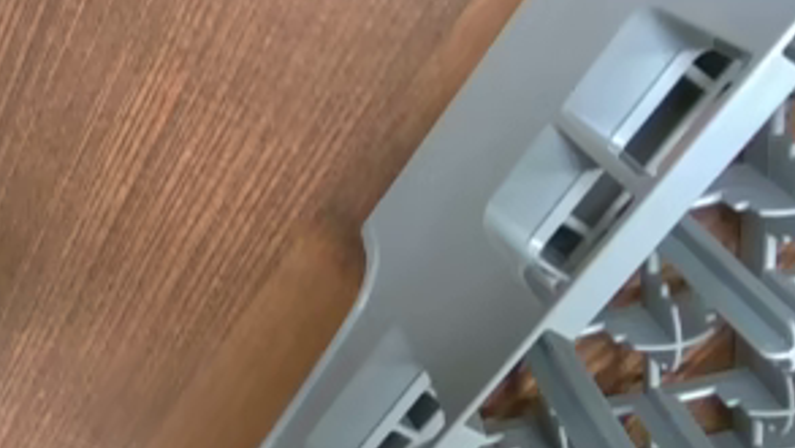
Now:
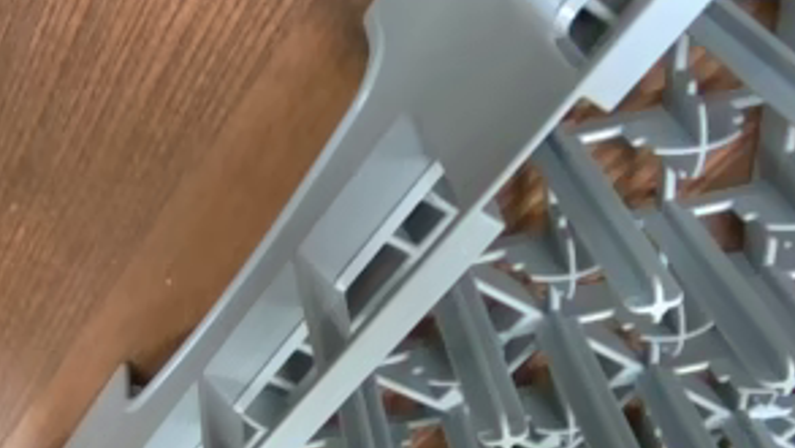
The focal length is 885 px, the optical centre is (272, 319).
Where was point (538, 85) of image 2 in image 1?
[510, 312]
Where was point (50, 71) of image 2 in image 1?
[79, 277]
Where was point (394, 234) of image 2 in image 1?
[399, 424]
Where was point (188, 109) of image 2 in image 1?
[204, 308]
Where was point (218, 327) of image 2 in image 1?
out of view
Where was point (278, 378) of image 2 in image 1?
out of view
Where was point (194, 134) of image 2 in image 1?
[208, 329]
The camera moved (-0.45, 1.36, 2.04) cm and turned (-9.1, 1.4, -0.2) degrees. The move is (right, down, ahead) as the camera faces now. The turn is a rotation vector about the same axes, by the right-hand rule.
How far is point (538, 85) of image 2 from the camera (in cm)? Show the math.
In image 1: (510, 312)
Lens distortion: small
With the camera's turn undone = (510, 312) rotated by (9.1, -1.4, 0.2) degrees = (490, 171)
Shift in y = 171 − 85 = 86 px
Pixels from centre = 171 − 319 = -148 px
Depth = (focal length × move down − pixels from centre × move ahead) / shift = (885 × 1.36 − (-148) × 2.04) / 86 = (1203.6 − (-301.92)) / 86 = 1505.52 / 86 = 17.5 cm
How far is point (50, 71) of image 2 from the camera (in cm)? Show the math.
In image 1: (79, 277)
Lens distortion: small
With the camera's turn undone = (79, 277) rotated by (9.1, -1.4, 0.2) degrees = (52, 132)
Shift in y = 132 − 71 = 61 px
Pixels from centre = 132 − 319 = -187 px
Depth = (focal length × move down − pixels from centre × move ahead) / shift = (885 × 1.36 − (-187) × 2.04) / 61 = (1203.6 − (-381.48)) / 61 = 1585.08 / 61 = 26.0 cm
